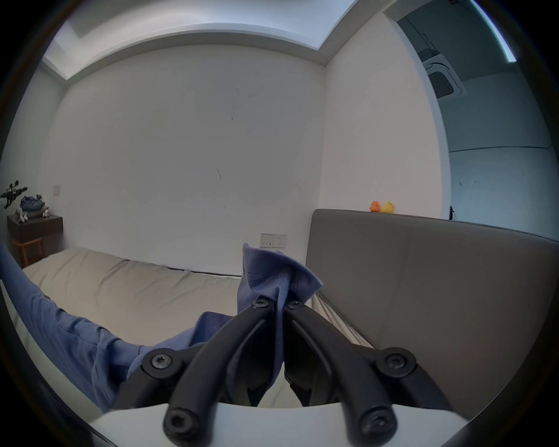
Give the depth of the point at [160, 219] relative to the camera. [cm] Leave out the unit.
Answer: 86.8
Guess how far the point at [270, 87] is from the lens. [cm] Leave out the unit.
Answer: 96.3
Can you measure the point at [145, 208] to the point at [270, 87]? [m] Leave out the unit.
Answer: 1.226
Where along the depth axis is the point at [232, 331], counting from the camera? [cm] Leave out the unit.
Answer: 6.3
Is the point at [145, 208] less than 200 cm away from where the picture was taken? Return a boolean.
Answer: true
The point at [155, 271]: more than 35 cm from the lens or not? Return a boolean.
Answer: true
